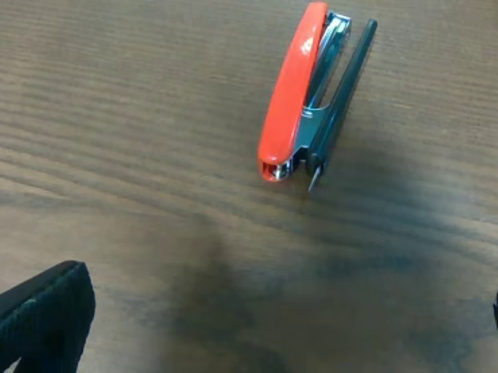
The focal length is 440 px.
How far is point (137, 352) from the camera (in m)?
0.166
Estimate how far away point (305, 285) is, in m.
0.179
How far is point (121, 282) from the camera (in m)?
0.180
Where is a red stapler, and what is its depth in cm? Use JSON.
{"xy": [302, 122], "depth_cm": 19.8}
